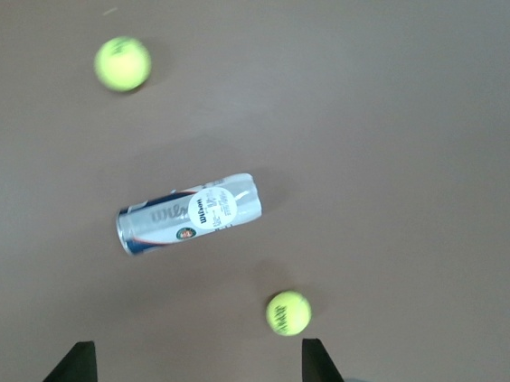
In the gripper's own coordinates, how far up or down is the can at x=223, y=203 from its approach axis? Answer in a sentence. In the tool frame, the vertical correction needed to align with the can at x=223, y=203 is 4.1 cm up.
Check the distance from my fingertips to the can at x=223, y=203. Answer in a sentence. From the fingertips, the distance to the can comes to 35.1 cm.
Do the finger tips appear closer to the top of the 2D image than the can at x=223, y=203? No.
